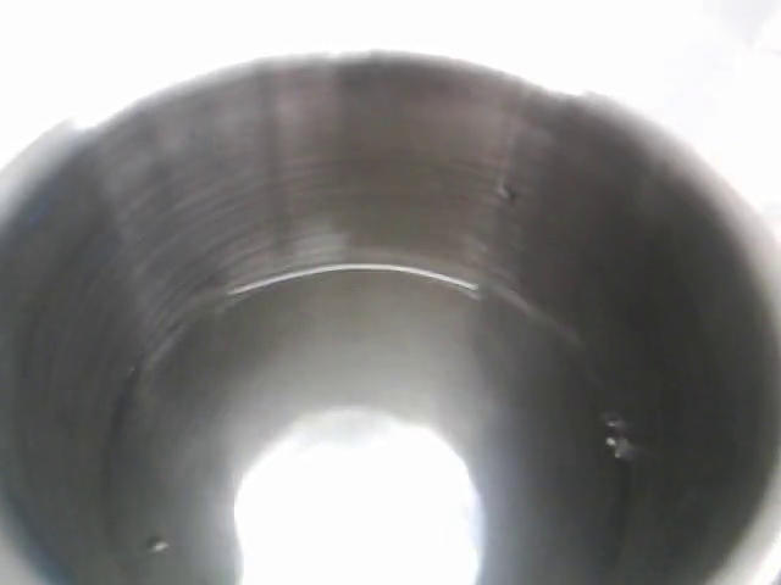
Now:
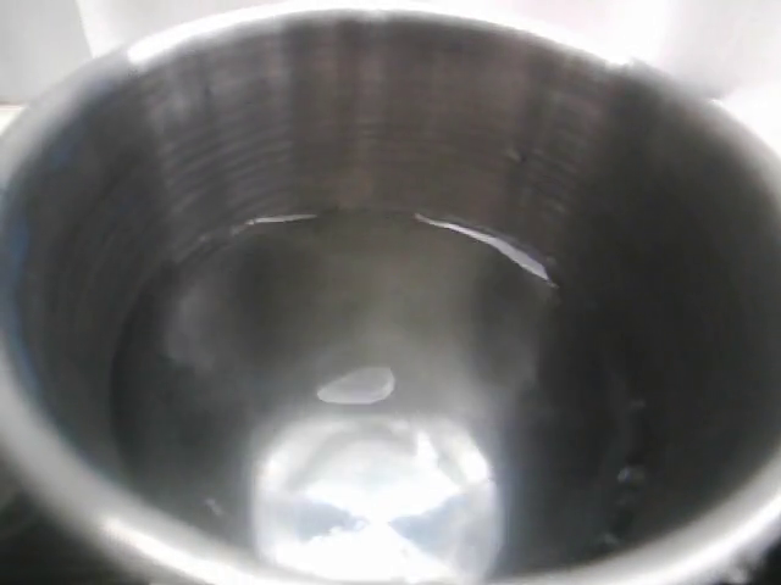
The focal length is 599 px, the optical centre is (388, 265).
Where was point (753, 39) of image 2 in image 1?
out of view
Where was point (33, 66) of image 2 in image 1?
out of view
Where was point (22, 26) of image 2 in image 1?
out of view
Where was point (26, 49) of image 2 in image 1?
out of view
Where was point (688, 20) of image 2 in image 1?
out of view
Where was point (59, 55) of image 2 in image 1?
out of view
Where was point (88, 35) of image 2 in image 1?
out of view
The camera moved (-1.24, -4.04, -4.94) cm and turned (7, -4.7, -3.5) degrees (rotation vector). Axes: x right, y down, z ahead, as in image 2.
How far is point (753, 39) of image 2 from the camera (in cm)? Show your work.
Same point in image 1: out of view, so can't triangulate
Estimated depth ≈ 50.4 cm
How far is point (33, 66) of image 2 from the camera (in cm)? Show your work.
Same point in image 1: out of view, so can't triangulate
Estimated depth ≈ 46.3 cm
